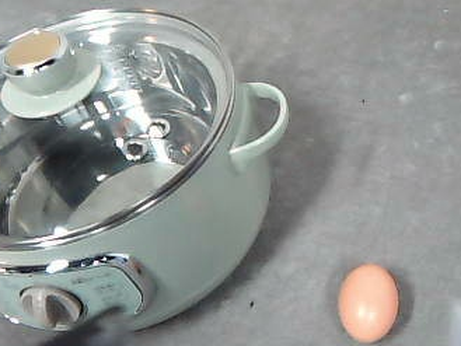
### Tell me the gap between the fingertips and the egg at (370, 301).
31.1cm

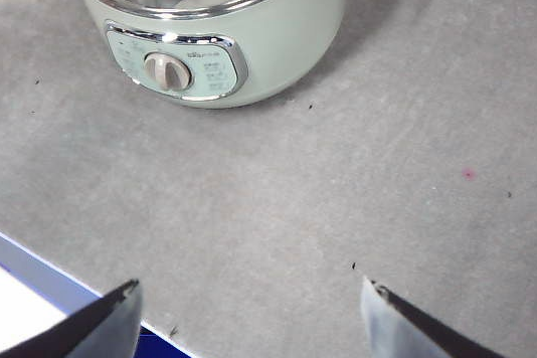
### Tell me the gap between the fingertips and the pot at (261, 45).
28.0cm

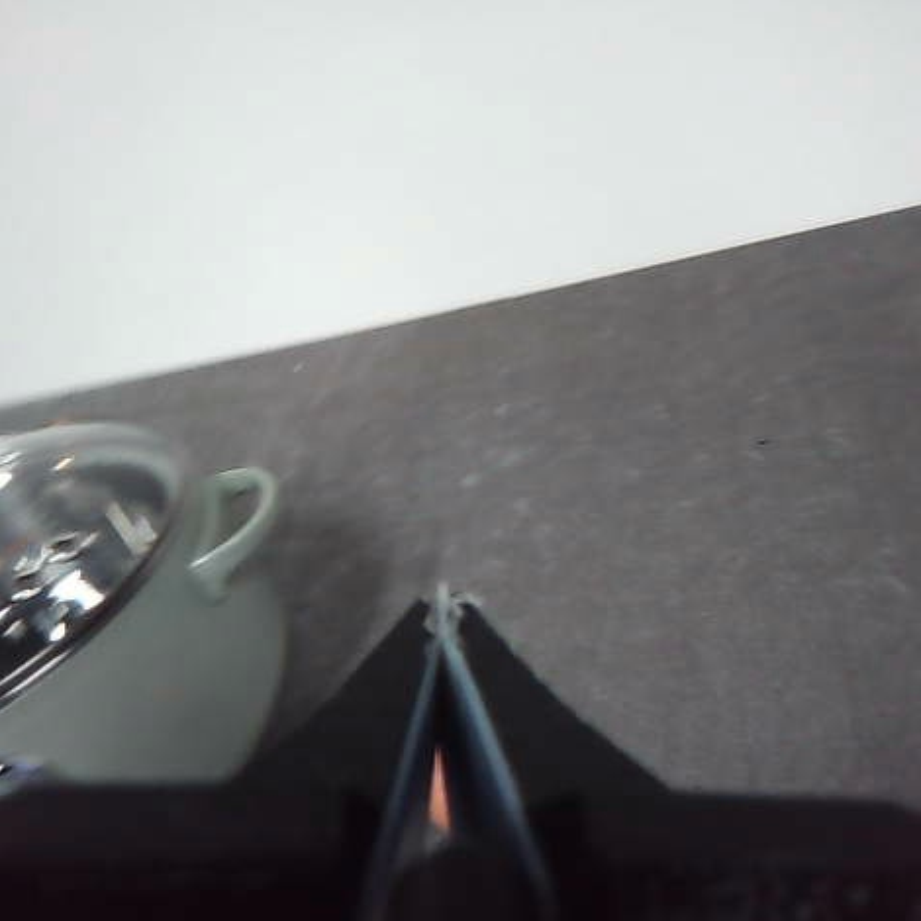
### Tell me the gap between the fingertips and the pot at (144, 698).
27.4cm

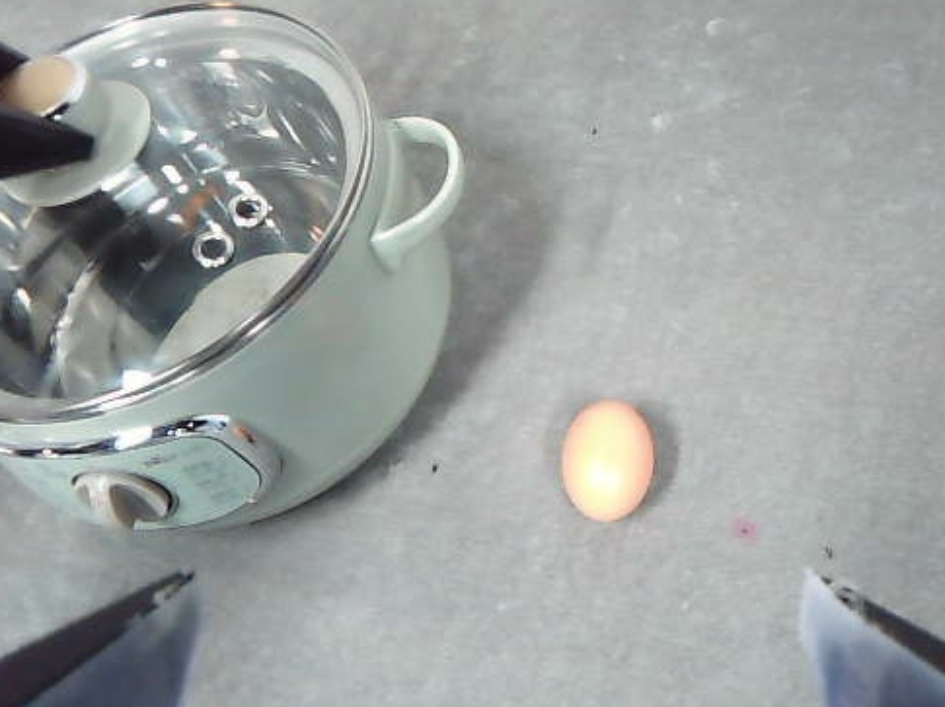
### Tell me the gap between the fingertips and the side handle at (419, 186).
30.8cm

